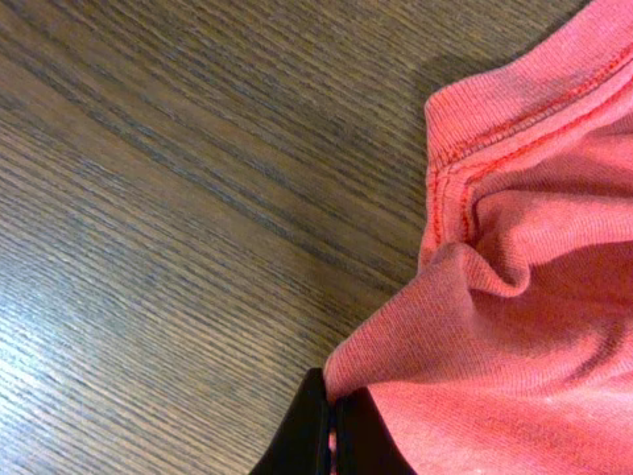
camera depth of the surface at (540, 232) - 0.11 m
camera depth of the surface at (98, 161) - 0.12 m
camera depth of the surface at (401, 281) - 0.12 m
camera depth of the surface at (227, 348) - 0.12 m
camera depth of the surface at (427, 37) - 0.12 m
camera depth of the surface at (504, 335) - 0.11 m
